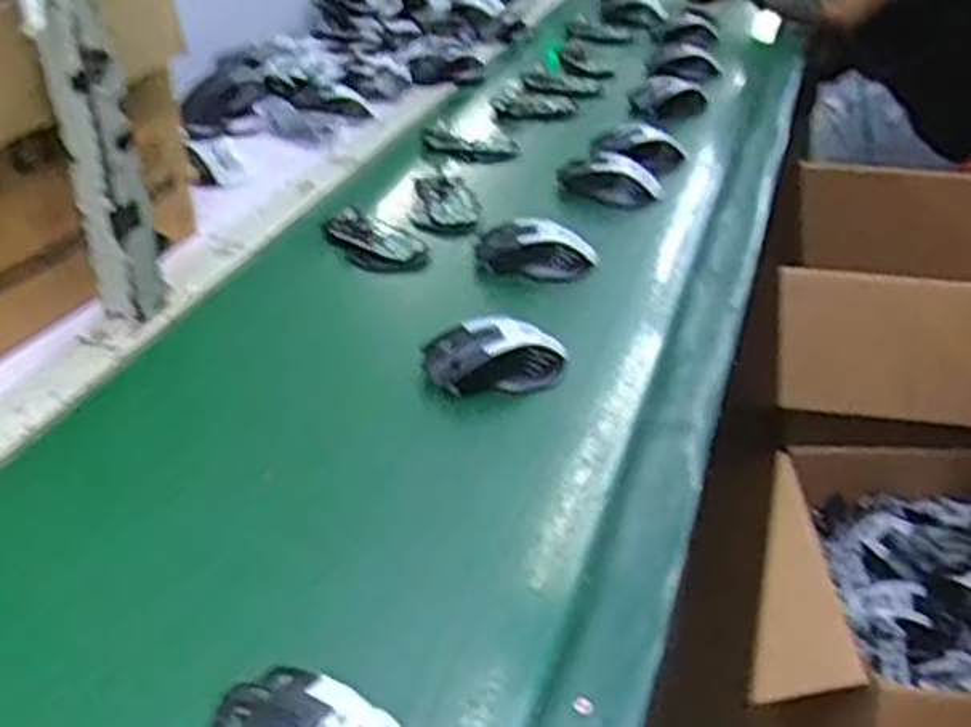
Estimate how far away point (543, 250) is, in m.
0.867
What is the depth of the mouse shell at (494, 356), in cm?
73.6
